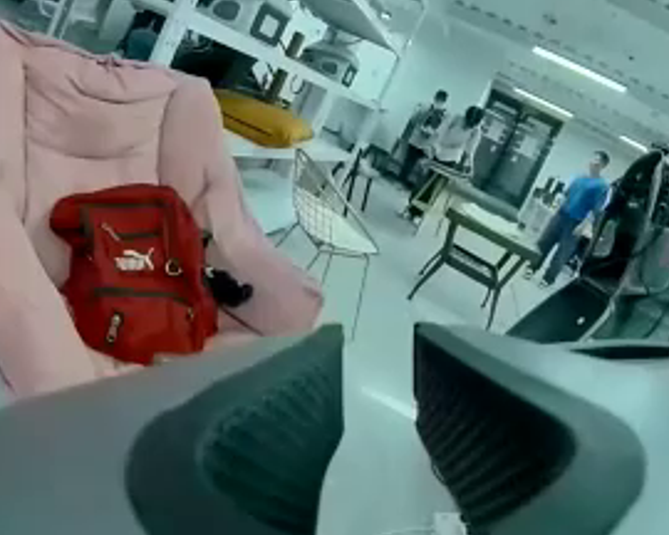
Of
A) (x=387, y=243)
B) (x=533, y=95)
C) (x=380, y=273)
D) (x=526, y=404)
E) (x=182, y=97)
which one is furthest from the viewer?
(x=533, y=95)

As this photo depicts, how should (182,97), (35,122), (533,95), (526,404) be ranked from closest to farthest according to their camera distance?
(526,404) < (35,122) < (182,97) < (533,95)

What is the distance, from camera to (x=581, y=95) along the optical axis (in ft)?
11.691

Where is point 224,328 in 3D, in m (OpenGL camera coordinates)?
(-0.237, -0.137, -0.838)

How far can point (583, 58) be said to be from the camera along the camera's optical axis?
328.6 cm

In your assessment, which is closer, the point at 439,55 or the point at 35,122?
the point at 35,122

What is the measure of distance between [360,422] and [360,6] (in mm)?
1818

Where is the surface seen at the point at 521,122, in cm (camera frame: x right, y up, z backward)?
(221.9, 160.3, -383.4)

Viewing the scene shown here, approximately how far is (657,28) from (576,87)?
160.9cm

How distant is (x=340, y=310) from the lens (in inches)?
80.83

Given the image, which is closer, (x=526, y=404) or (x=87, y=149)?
(x=526, y=404)

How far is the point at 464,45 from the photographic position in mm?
3762

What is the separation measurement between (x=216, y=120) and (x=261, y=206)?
1275 millimetres

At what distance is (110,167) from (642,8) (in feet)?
11.947

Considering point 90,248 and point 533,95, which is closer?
point 90,248

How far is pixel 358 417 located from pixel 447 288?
1.516m

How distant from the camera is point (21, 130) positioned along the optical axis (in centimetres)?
58.5

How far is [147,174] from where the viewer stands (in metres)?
0.866

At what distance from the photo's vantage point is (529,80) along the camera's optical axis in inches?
143.31

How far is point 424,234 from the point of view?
3.658 m

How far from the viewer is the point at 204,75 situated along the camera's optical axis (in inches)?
73.52

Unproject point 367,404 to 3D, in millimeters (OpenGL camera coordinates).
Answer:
(135, -596, -1667)

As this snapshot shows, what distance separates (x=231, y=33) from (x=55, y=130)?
0.563 metres
